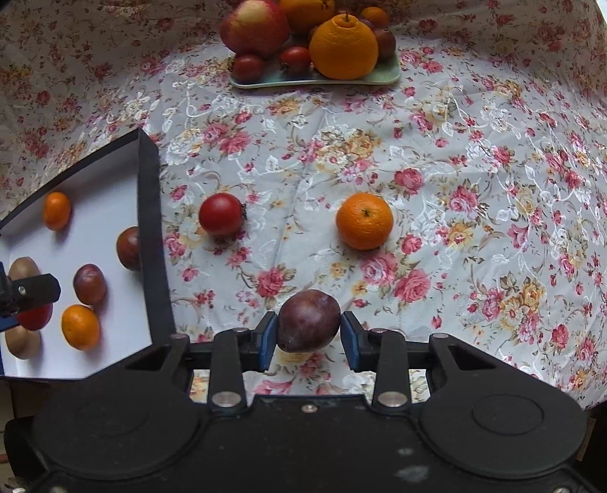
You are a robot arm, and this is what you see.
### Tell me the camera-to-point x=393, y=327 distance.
The camera is separated from point x=393, y=327 by 193 mm.

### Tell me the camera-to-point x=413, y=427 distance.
The camera is separated from point x=413, y=427 by 47 mm.

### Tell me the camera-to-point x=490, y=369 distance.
The camera is separated from point x=490, y=369 by 63 mm.

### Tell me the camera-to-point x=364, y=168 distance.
The camera is separated from point x=364, y=168 by 222 mm.

